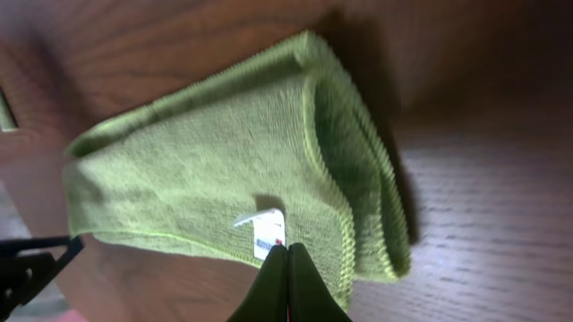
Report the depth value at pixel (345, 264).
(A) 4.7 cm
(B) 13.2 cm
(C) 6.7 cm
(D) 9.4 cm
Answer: B
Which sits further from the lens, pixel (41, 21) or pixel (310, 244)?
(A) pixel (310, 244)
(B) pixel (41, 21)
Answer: B
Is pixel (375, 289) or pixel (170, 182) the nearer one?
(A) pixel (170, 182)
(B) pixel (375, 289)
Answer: B
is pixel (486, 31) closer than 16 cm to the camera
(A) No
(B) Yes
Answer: B
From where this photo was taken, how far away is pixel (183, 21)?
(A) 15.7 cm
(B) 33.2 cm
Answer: A
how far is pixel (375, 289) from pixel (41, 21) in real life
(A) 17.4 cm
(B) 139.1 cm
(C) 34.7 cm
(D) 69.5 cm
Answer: C
